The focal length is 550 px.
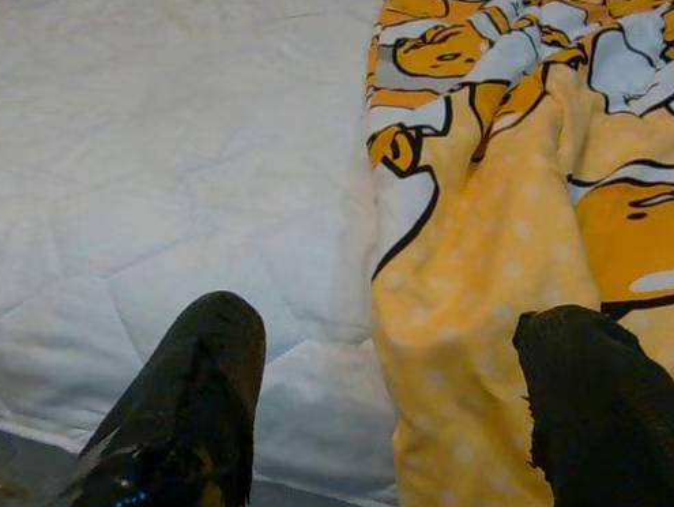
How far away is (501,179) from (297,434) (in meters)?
0.212

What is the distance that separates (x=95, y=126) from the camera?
56.5cm

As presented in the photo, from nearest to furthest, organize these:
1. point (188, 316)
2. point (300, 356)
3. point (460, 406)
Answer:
point (188, 316) < point (460, 406) < point (300, 356)

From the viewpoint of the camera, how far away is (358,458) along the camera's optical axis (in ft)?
1.162

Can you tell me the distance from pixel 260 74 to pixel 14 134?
263 mm

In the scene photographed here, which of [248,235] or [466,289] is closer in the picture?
[466,289]

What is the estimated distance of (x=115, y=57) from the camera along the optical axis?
0.710m

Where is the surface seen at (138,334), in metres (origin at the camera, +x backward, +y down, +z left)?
(-0.380, 0.056, 0.137)

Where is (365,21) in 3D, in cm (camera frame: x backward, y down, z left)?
(-75.4, -31.3, -3.9)

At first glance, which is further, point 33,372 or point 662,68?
point 662,68

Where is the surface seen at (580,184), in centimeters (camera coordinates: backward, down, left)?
(-40.6, -5.1, -18.1)

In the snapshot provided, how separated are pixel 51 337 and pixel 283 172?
0.218 meters

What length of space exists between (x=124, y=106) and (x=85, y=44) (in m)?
0.233

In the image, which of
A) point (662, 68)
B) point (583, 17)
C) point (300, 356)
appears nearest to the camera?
point (300, 356)

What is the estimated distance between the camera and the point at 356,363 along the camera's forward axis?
1.157ft

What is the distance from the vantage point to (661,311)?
312mm

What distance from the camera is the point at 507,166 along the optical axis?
36.1cm

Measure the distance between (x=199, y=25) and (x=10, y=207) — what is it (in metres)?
0.437

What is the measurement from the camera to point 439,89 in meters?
0.541

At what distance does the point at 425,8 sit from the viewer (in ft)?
2.465

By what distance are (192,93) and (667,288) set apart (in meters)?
0.497

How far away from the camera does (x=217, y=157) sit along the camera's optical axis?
50.0 cm
